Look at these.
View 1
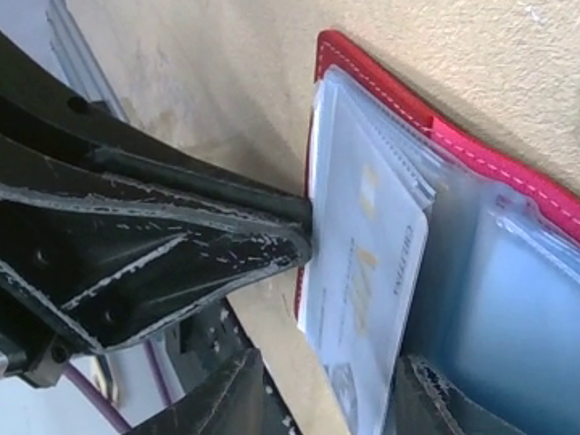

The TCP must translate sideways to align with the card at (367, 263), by 1 cm to the right.
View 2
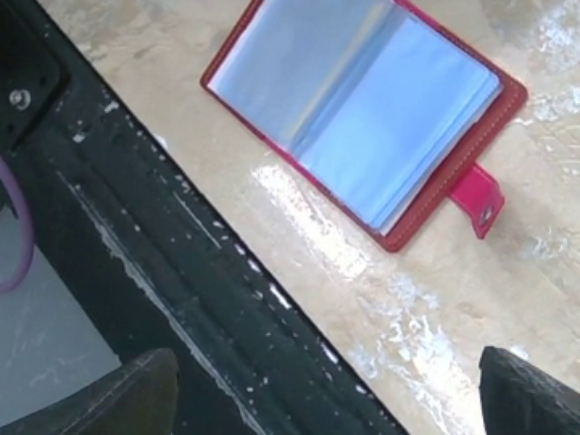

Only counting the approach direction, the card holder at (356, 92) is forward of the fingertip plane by 20 cm.
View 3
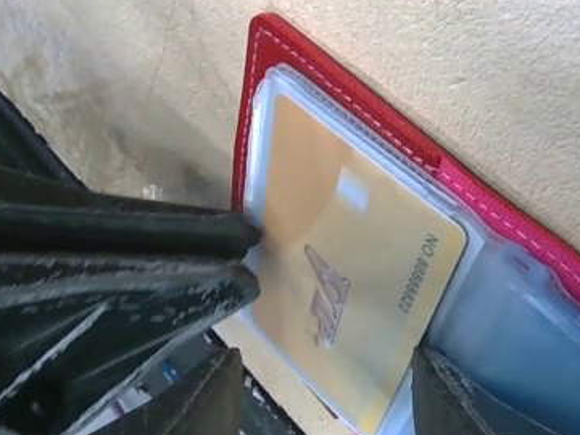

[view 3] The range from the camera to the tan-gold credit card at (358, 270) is 15 cm.
